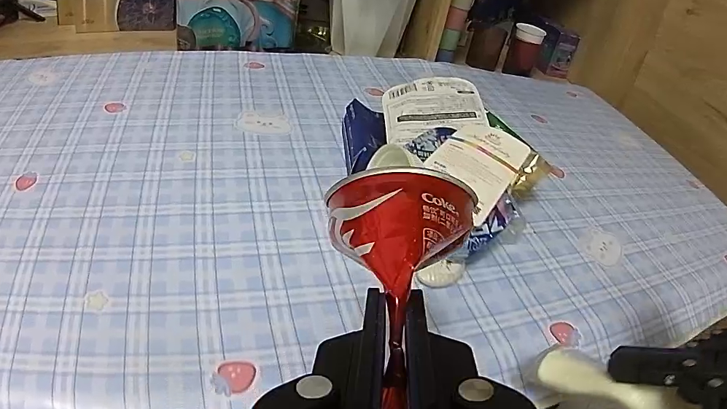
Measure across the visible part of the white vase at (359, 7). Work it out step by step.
Actual size ≈ 13.8 cm
Endpoints: (331, 4), (410, 14)
Apparent size = √((410 - 331)² + (14 - 4)²) = 80 px
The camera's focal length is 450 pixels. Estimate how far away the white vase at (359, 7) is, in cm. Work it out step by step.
Distance from the camera = focal length · actual size / apparent size = 450 · 13.8 / 80 = 77.6 cm
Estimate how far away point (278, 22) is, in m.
0.669
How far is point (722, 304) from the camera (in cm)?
43.4
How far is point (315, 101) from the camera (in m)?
0.572
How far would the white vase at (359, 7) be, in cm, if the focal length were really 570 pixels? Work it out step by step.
Distance from the camera = focal length · actual size / apparent size = 570 · 13.8 / 80 = 98.3 cm
